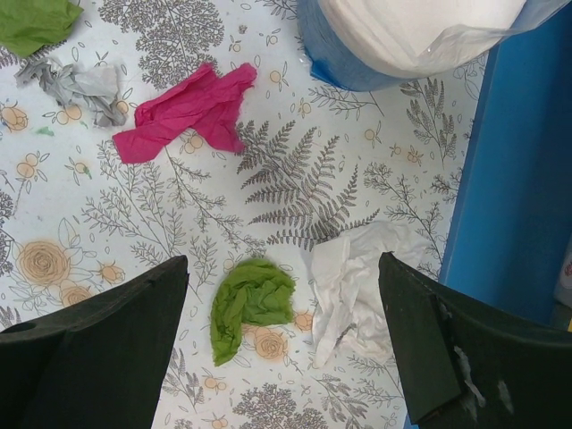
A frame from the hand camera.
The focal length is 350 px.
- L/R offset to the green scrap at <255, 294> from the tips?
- Left by 25 mm.
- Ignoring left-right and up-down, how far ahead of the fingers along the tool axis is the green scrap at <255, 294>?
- Roughly 60 mm.
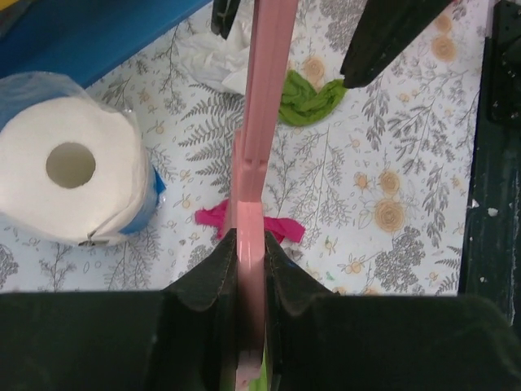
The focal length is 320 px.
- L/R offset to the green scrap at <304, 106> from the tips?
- Right by 60 mm.
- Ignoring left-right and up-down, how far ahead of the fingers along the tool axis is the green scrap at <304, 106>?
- Roughly 243 mm.
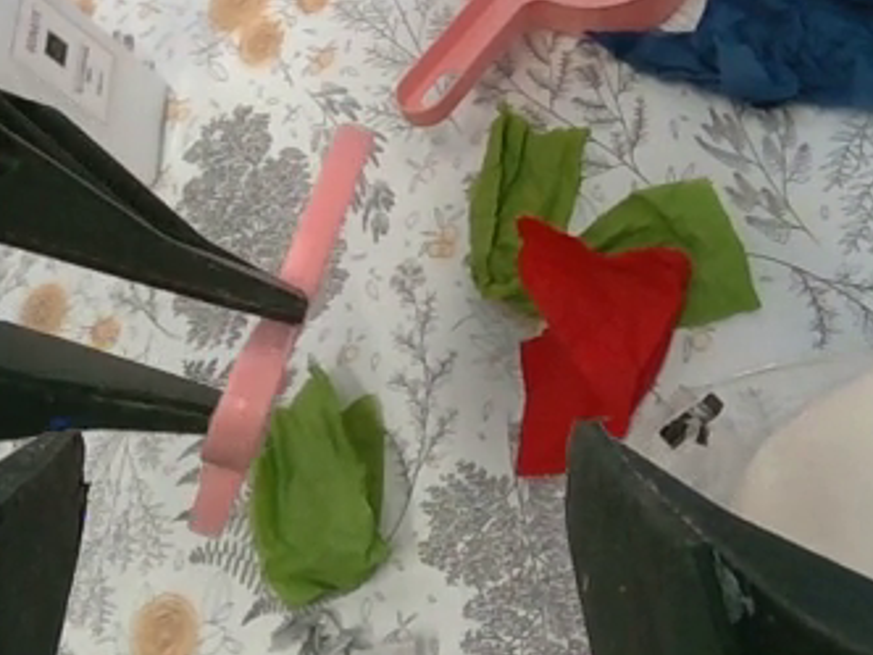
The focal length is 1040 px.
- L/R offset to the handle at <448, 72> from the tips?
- Right by 51 mm.
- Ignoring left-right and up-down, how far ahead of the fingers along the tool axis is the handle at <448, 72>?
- Roughly 307 mm.
